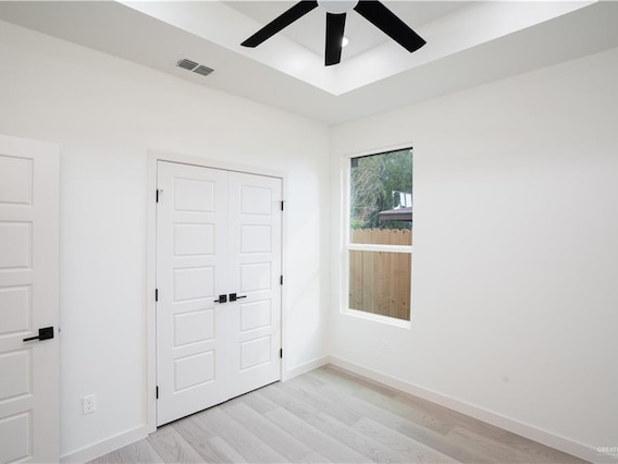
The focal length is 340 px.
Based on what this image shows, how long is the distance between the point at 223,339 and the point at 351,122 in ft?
8.80

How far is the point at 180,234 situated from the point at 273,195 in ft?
3.47

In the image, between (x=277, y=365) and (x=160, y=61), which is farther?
(x=277, y=365)

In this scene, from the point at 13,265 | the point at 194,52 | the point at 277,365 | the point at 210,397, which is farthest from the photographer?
the point at 277,365

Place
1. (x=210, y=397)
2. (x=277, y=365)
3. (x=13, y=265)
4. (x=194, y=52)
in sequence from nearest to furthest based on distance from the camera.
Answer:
(x=13, y=265), (x=194, y=52), (x=210, y=397), (x=277, y=365)

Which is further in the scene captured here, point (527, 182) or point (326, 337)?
point (326, 337)

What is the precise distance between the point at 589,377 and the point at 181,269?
3.16 meters

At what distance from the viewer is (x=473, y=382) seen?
292cm

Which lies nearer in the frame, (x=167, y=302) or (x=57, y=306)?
(x=57, y=306)

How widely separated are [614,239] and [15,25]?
4102mm

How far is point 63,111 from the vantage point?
226 centimetres

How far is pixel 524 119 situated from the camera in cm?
266

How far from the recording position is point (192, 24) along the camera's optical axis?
2.19 m

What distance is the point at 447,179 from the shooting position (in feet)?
10.2

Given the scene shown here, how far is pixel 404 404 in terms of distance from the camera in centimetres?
310

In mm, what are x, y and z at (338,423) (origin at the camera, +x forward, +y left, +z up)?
(2805, -249, -1585)

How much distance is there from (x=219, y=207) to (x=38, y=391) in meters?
1.75

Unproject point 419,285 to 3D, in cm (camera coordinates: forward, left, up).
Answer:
(329, -108, -52)

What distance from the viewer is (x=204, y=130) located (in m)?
2.95

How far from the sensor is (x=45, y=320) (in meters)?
2.08

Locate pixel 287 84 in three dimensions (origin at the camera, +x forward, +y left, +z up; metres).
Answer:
(2.93, 0.18, 1.28)

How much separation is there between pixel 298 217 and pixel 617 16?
284cm

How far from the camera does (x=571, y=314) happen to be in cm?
246
